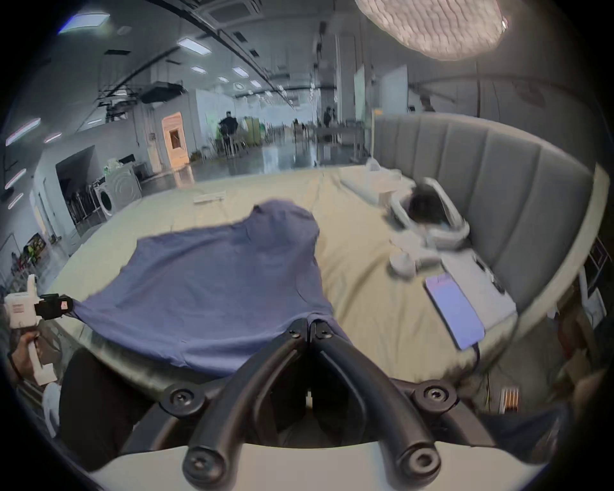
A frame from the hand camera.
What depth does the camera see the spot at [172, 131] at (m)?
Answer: 4.9 m
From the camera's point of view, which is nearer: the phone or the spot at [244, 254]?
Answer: the phone
